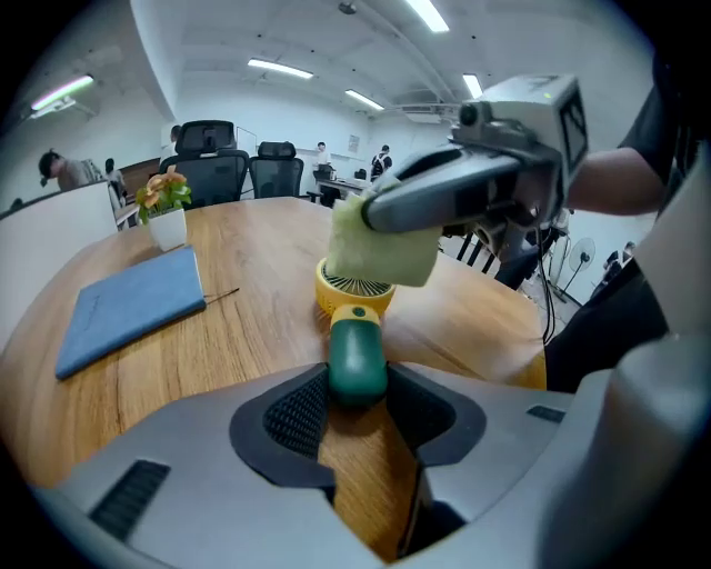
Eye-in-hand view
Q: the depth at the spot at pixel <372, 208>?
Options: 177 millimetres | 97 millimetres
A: 97 millimetres
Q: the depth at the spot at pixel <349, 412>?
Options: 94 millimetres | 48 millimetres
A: 94 millimetres
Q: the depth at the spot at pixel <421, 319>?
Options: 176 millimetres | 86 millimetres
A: 176 millimetres
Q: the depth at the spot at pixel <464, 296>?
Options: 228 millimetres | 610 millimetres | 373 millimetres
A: 228 millimetres
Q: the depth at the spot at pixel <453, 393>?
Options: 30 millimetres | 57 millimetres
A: 57 millimetres
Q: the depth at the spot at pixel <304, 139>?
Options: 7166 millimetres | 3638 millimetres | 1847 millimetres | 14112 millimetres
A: 3638 millimetres
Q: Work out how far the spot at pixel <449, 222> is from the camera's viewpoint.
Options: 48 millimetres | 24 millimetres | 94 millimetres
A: 94 millimetres
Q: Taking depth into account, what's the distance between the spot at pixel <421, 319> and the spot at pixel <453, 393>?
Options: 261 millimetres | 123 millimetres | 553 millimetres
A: 123 millimetres
